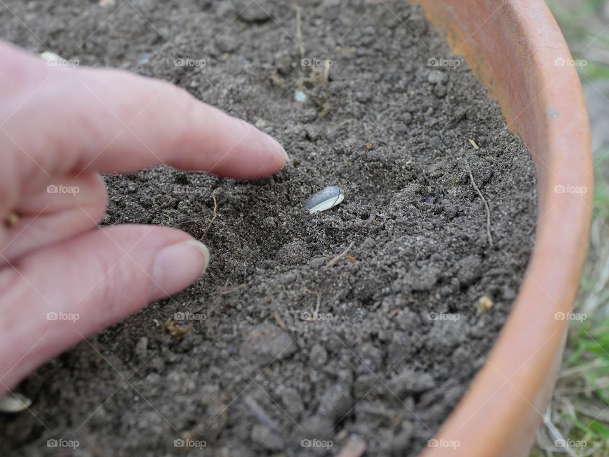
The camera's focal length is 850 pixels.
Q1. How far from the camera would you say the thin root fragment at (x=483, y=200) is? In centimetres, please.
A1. about 27.3 cm

